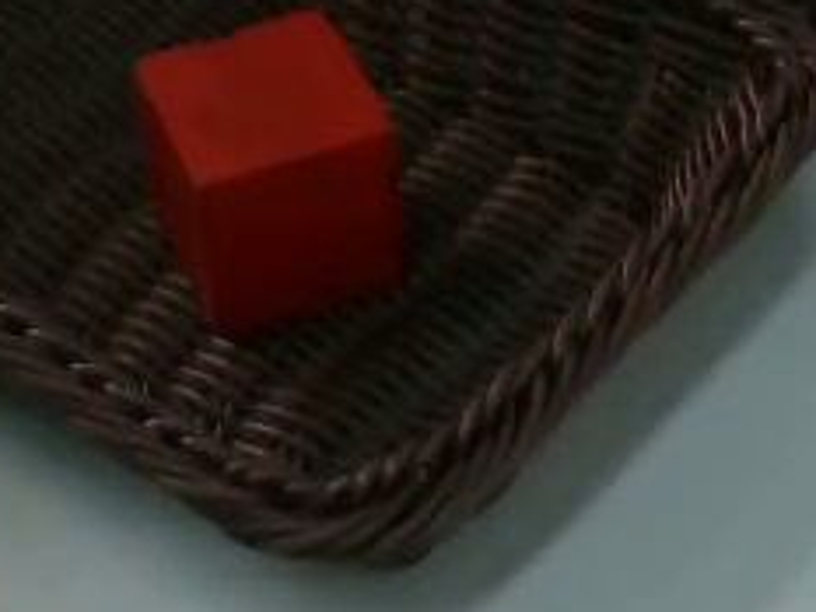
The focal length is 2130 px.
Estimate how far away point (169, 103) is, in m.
0.489
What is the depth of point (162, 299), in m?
0.521
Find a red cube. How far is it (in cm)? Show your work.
Location: (264, 117)
Endpoints: (233, 36), (319, 307)
Apparent span = sqrt((319 - 233)^2 + (307 - 36)^2) = 284 px
Actual span ≈ 6.7 cm
Distance = focal length * actual span / apparent span = 2130 * 6.7 / 284 = 50.2 cm
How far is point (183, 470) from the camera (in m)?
0.415
